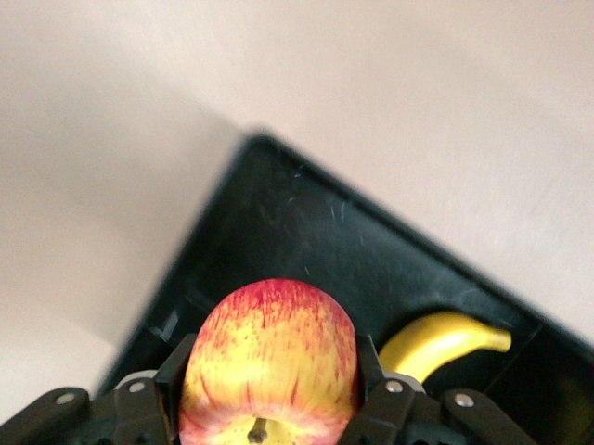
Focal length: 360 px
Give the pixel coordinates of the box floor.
(x=279, y=223)
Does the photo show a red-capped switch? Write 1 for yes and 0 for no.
0
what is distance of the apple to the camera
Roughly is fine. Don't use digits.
twelve centimetres
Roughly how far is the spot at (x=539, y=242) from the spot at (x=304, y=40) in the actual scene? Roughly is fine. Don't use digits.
twenty-seven centimetres
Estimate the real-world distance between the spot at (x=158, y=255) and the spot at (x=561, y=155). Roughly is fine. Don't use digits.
thirty-seven centimetres
